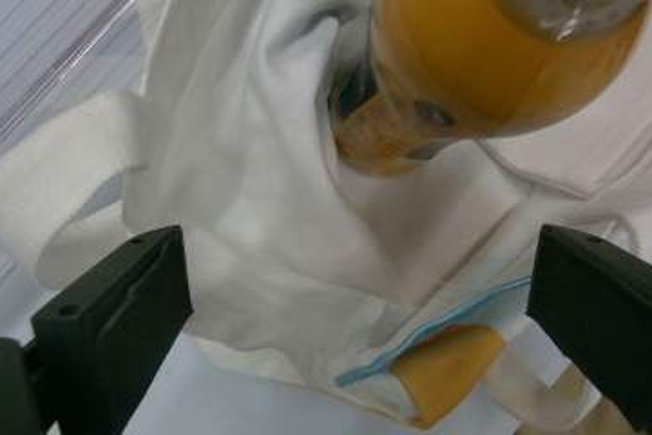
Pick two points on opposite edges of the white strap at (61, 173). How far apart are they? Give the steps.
Real size ≈ 4.8 cm
Endpoints: (14, 257), (106, 94)
Size in the image = √((106 - 14)² + (257 - 94)²) = 187 px
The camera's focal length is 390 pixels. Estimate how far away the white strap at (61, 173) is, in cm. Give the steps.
Depth = focal length × real size / size in the image = 390 × 4.8 / 187 = 10.0 cm
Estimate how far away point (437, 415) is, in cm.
14.0
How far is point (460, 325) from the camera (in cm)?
15.2
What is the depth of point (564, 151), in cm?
19.5
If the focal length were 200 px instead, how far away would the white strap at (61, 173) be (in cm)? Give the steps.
Depth = focal length × real size / size in the image = 200 × 4.8 / 187 = 5.1 cm
